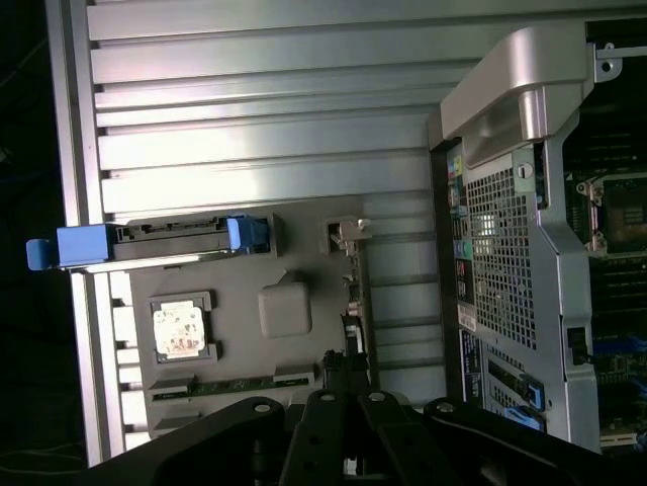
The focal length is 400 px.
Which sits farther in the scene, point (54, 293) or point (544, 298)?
point (54, 293)

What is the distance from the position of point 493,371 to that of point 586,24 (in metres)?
0.259

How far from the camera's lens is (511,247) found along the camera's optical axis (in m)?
0.254

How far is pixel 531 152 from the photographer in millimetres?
219

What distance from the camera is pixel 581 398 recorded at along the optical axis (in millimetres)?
207

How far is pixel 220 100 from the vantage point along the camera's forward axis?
0.369 meters

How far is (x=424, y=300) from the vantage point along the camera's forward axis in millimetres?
374

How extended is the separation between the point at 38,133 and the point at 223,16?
1.132 meters

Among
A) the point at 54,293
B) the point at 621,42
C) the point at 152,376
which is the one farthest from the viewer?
the point at 54,293

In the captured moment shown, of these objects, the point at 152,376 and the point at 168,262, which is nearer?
the point at 168,262

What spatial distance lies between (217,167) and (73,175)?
13.5cm

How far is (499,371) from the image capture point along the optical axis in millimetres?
326

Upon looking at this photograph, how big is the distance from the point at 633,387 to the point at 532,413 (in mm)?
202

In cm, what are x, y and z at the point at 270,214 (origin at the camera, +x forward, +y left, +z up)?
(32.7, 4.3, 2.8)

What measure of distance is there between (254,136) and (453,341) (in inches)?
10.33

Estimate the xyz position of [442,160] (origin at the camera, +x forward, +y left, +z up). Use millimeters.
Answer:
(354, -107, 78)

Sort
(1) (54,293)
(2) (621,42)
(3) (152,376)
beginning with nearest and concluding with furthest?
(2) (621,42), (3) (152,376), (1) (54,293)

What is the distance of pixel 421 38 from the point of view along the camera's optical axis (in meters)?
0.366

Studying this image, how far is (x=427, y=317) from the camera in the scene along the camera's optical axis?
0.375m

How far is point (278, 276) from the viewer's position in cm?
36.7

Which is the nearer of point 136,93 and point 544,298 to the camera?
point 544,298

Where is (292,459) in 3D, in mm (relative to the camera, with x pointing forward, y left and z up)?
(78, 6, -41)

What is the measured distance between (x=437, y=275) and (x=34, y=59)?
1411 mm
